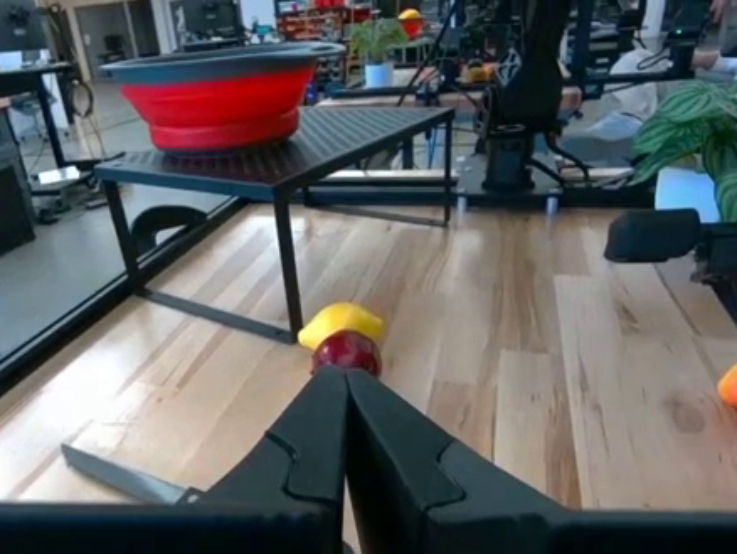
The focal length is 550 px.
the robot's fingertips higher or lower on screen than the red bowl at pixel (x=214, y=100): lower
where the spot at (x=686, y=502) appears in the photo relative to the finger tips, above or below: below
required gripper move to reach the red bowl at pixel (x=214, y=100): 7.6cm left, then 6.3cm up, then 37.1cm forward
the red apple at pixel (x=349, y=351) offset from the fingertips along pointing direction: 24.2cm
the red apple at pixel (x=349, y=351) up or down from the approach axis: down
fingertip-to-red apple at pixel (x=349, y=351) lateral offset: 2.6cm right
